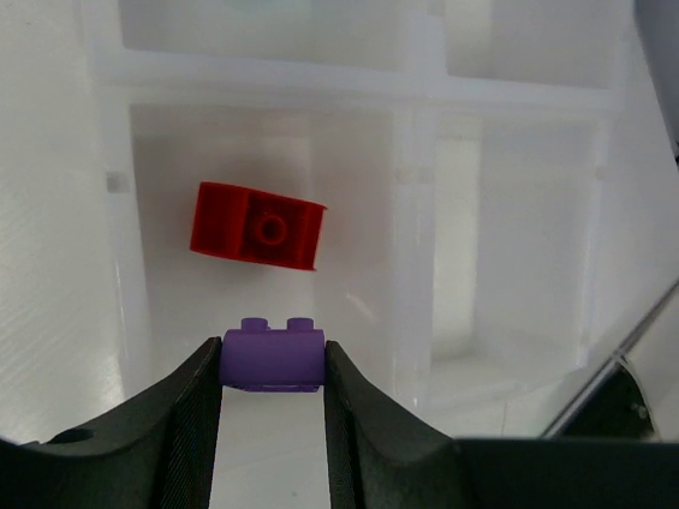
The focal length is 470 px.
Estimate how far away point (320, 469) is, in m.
0.296
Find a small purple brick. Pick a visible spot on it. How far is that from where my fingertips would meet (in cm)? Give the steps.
Where the fingertips would meet: pixel (274, 347), depth ≈ 14.9 cm
Small purple brick: pixel (263, 359), depth ≈ 13.9 cm
Ahead = object depth - fingertip depth = 13.9 - 14.9 = -1.0 cm
Right of the fingertips ≈ -0.3 cm
Down from the fingertips ≈ 0.3 cm
Total distance = sqrt(ahead^2 + right^2 + down^2) = sqrt((-1.0)^2 + (-0.3)^2 + 0.3^2) = 1.1 cm
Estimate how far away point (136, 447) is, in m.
0.067
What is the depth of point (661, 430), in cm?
43.1
